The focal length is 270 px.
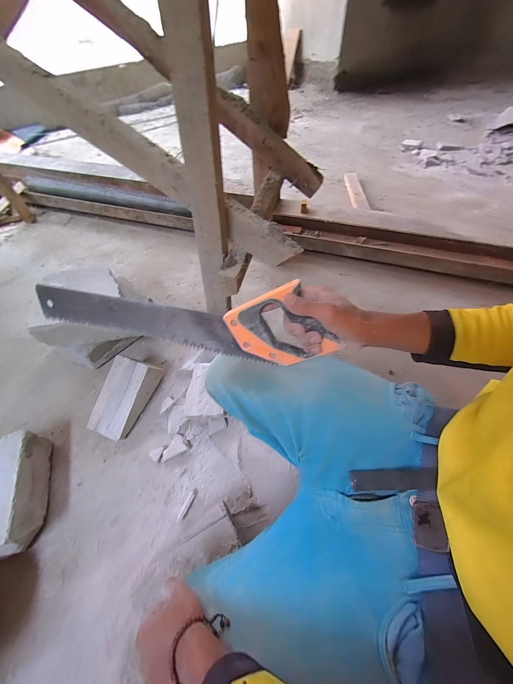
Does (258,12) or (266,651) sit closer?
(266,651)

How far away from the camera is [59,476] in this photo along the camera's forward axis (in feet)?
2.15

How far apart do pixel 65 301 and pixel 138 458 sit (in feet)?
1.35

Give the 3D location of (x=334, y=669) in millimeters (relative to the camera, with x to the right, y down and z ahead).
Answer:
(81, 337, 278)

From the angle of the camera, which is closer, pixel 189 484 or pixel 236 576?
pixel 236 576

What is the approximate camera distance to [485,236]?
3.067 feet

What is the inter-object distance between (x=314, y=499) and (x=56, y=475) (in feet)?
2.12

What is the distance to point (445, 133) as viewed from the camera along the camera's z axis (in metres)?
1.59

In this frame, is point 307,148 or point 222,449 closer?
point 222,449

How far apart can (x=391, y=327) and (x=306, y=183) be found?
0.55 meters

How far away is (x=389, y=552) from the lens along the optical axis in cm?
32.9

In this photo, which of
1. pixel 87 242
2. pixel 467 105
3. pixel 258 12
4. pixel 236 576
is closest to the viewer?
pixel 236 576

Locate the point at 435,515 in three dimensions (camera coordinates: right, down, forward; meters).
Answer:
(0.214, 0.208, 0.323)

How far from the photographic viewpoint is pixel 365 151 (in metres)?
1.50

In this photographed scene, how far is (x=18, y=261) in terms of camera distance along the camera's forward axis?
1136mm

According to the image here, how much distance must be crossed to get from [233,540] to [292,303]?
0.45 m

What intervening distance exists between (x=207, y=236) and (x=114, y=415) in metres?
0.50

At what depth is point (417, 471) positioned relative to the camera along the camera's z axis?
368 mm

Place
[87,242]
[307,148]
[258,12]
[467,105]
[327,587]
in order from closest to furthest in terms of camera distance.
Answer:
[327,587], [258,12], [87,242], [307,148], [467,105]

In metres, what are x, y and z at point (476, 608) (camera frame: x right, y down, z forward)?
(0.200, 0.242, 0.245)

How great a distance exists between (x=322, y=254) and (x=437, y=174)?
2.843 ft

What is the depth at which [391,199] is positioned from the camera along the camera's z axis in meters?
1.24

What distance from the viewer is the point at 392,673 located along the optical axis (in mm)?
268
